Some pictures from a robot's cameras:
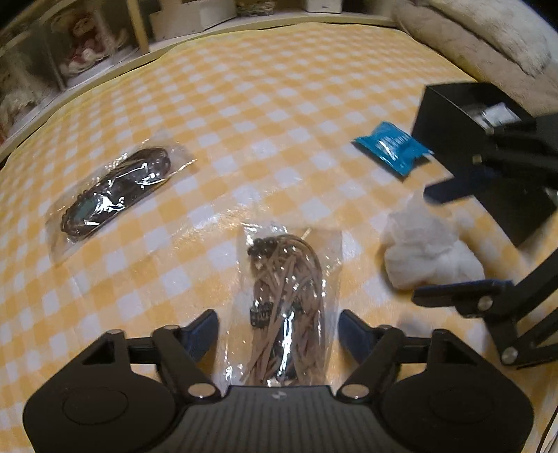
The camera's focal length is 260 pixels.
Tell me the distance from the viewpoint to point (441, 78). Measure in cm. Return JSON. {"answer_cm": 33}
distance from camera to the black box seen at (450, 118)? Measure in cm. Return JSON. {"answer_cm": 19}
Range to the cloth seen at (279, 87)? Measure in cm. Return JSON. {"answer_cm": 28}
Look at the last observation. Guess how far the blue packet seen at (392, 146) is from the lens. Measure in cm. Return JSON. {"answer_cm": 22}
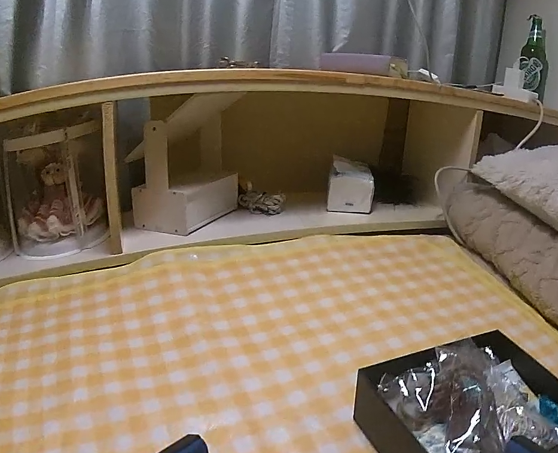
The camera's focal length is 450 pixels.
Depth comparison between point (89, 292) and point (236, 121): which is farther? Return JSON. {"answer": "point (236, 121)"}
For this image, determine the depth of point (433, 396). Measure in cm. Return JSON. {"answer_cm": 39}
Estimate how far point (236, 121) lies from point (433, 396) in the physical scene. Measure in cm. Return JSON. {"answer_cm": 72}
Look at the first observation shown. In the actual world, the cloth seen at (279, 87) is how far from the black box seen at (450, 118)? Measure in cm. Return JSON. {"answer_cm": 21}
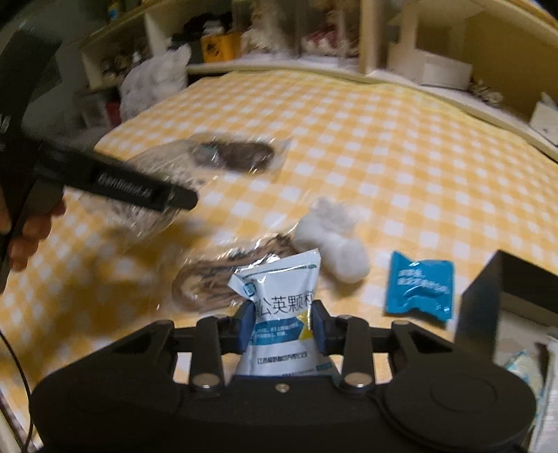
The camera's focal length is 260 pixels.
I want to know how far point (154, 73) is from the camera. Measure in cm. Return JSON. {"answer_cm": 57}
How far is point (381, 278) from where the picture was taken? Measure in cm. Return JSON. {"answer_cm": 22}
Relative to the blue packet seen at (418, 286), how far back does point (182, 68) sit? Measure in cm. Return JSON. {"answer_cm": 38}
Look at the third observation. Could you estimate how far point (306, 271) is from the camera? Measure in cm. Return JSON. {"answer_cm": 14}
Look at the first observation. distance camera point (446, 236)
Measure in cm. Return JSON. {"answer_cm": 15}
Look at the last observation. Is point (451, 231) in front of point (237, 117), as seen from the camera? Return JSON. {"answer": true}
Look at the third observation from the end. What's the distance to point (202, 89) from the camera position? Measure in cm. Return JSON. {"answer_cm": 28}
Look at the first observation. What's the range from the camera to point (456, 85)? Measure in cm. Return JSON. {"answer_cm": 21}
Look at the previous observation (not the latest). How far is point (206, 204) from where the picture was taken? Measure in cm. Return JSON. {"answer_cm": 82}
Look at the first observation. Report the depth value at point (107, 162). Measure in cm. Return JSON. {"answer_cm": 22}
